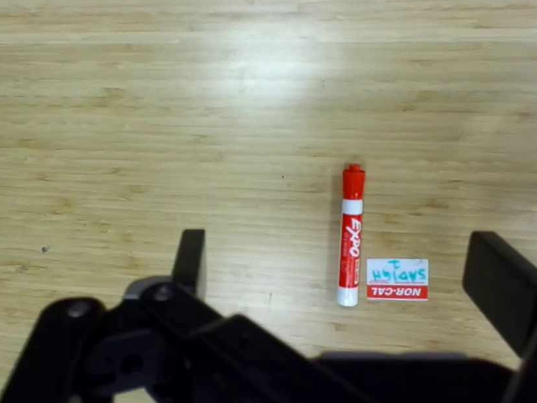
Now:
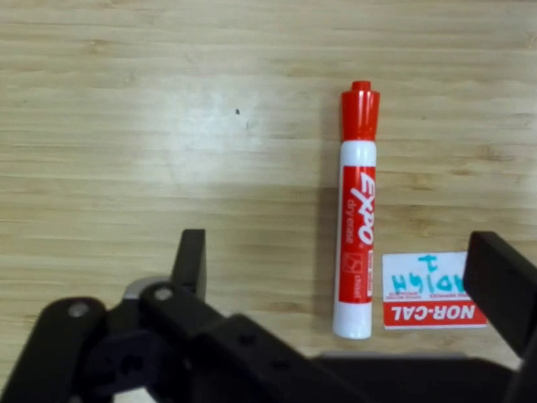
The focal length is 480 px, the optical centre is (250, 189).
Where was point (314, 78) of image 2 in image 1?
[327, 158]
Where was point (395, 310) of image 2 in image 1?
[374, 289]
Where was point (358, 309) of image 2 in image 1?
[350, 290]
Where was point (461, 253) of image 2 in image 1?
[413, 259]
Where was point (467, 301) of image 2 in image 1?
[417, 286]
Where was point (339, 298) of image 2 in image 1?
[339, 284]
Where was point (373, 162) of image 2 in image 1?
[360, 211]
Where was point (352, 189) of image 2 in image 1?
[347, 227]
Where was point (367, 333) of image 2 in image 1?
[355, 303]
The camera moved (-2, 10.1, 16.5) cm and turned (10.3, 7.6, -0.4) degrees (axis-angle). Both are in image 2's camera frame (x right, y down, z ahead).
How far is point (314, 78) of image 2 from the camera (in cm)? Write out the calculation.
Match in image 1: (327, 158)
Lens distortion: small
Corrected for the turn = (327, 158) rotated by (-10.3, -7.6, 0.4) degrees = (263, 245)
Parallax in y = 245 - 78 = 167 px
Pixels from centre = 245 - 189 = 56 px
Depth = (focal length * move down - pixels from centre * move ahead) / parallax = (480 * 10.1 - 56 * 16.5) / 167 = (4848 - 924) / 167 = 3924 / 167 = 23.5 cm
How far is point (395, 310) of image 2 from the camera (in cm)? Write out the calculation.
Match in image 1: (374, 289)
Lens distortion: small
Corrected for the turn = (374, 289) rotated by (-10.3, -7.6, 0.4) degrees = (312, 380)
Parallax in x = 312 - 395 = -83 px
Pixels from centre = 312 - 250 = 62 px
Depth = (focal length * move right - pixels from centre * move ahead) / parallax = (480 * (-2) - 62 * 16.5) / (-83) = (-960 - 1023) / (-83) = -1983 / (-83) = 23.9 cm
